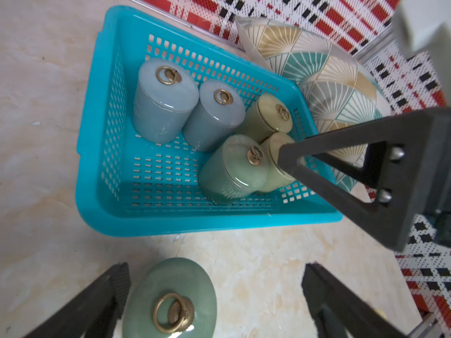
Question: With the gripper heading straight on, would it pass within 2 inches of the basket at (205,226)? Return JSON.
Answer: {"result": true}

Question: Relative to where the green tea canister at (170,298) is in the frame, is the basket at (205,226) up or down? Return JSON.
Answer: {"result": "up"}

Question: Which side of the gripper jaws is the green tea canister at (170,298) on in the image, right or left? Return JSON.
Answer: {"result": "left"}

